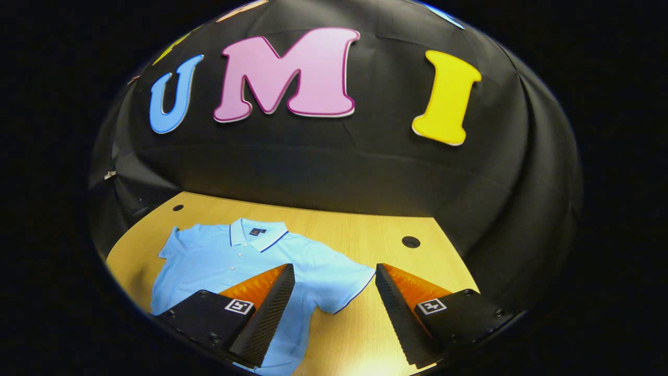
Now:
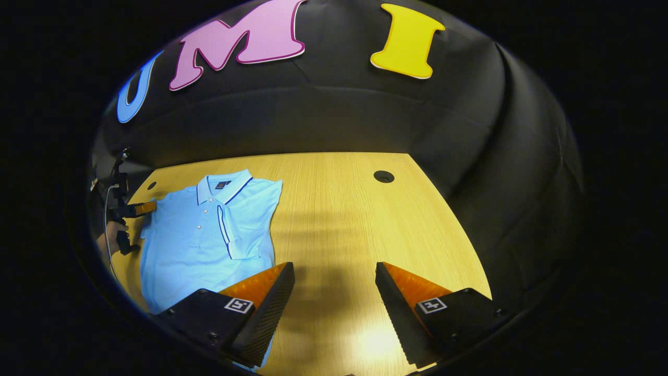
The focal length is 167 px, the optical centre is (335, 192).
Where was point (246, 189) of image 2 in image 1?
[281, 242]
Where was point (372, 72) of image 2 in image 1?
[412, 139]
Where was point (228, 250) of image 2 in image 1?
hidden
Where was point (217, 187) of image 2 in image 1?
[251, 232]
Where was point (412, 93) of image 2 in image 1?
[444, 160]
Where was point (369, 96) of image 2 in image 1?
[406, 165]
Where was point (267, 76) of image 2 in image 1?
[316, 135]
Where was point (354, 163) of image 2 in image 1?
[385, 228]
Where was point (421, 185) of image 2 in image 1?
[444, 249]
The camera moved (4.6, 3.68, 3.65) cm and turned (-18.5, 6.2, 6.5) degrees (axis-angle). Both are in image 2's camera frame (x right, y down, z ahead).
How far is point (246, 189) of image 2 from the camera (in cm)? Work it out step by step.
Match in image 1: (281, 242)
Lens distortion: too large to triangulate
Depth ≈ 37.2 cm
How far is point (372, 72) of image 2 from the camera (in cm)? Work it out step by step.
Match in image 1: (412, 139)
Lens distortion: too large to triangulate
Depth ≈ 28.4 cm
